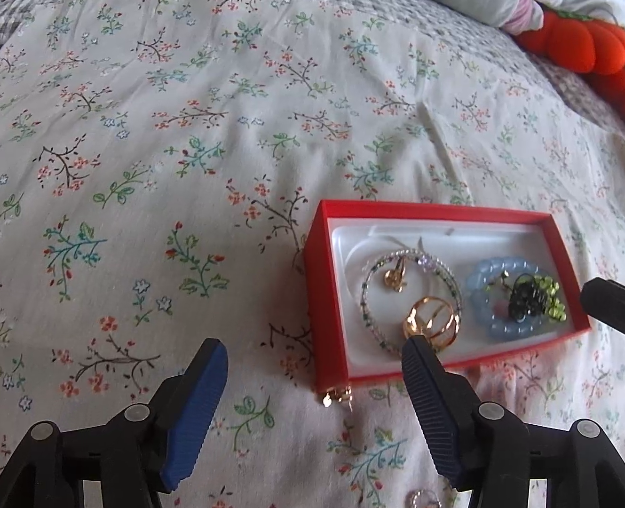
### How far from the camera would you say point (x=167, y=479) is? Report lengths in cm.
5.8

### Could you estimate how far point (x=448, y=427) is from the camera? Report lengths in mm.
72

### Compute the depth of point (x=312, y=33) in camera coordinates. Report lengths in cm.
33.8

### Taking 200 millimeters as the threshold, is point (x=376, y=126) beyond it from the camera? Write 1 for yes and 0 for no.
1

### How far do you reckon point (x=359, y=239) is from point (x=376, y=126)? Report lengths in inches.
6.9

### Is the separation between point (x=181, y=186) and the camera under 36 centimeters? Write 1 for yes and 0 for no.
1

